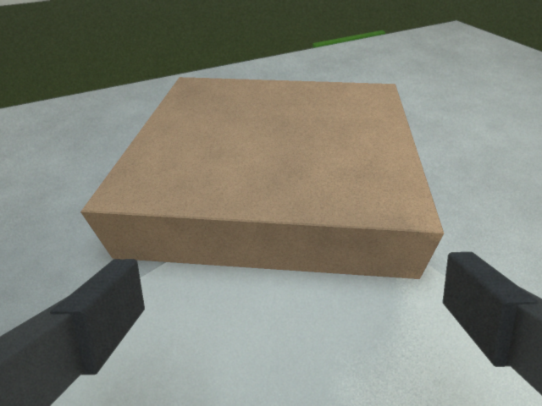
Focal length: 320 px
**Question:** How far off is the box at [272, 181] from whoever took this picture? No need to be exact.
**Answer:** 0.20 meters

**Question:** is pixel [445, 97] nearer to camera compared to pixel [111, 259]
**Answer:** no

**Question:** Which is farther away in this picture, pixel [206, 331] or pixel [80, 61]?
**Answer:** pixel [80, 61]

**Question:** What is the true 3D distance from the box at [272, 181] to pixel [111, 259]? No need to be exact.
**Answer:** 0.12 meters

